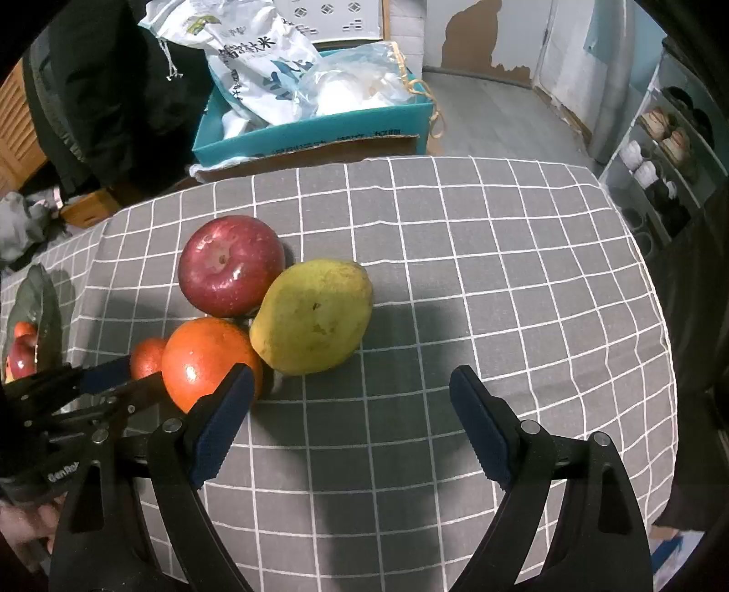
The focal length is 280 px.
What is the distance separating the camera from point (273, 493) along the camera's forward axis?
0.484ft

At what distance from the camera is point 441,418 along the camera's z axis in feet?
0.544

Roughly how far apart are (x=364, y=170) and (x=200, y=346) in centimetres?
18.2

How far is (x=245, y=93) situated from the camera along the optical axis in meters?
0.330

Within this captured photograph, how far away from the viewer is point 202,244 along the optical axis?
0.509 feet

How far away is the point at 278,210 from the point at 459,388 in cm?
19.2

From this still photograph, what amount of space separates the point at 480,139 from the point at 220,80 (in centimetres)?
87.5

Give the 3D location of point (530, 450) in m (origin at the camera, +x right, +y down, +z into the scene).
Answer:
(0.049, 0.043, 0.058)

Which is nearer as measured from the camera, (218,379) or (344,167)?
(218,379)

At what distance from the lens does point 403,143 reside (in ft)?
1.199

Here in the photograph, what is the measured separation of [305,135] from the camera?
0.330 metres

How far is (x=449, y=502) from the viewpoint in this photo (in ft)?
0.452

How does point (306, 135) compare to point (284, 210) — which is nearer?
point (284, 210)

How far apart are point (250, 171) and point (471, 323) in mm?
356

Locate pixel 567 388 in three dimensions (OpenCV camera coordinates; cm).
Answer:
(16.0, 6.9, 15.5)

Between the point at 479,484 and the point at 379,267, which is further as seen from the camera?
the point at 379,267

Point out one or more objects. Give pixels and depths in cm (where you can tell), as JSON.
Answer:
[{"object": "teal box", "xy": [319, 130], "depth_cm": 32.6}, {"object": "grey tablecloth", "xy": [479, 283], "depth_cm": 20.0}, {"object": "shoe rack", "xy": [661, 150]}]

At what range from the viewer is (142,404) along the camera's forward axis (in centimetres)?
12.2
